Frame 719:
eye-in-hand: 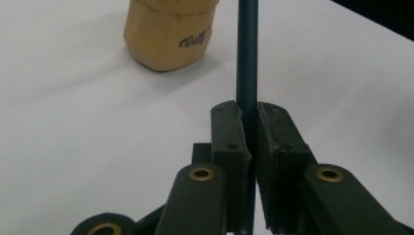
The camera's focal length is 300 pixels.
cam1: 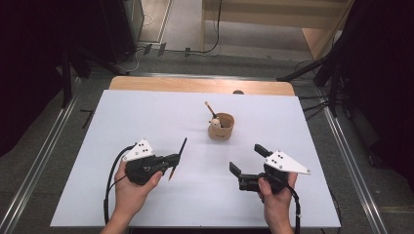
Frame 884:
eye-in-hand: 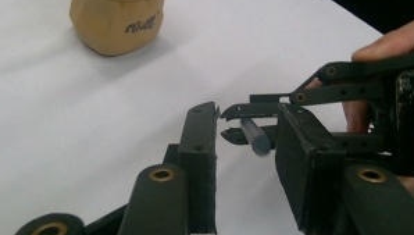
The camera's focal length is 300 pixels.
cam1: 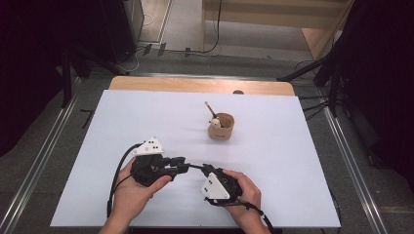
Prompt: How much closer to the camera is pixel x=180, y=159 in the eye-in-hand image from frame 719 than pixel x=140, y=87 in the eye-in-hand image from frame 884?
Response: 0.050 m.

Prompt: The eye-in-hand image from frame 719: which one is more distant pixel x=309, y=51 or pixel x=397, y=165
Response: Pixel x=309, y=51.

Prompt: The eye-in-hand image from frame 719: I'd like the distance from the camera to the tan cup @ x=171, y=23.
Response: About 0.254 m.

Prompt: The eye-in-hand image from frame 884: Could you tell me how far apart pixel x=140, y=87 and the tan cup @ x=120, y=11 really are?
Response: About 0.065 m.

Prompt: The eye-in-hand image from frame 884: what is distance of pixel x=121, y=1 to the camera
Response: About 0.244 m.

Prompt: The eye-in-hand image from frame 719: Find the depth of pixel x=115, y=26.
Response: About 0.328 m.

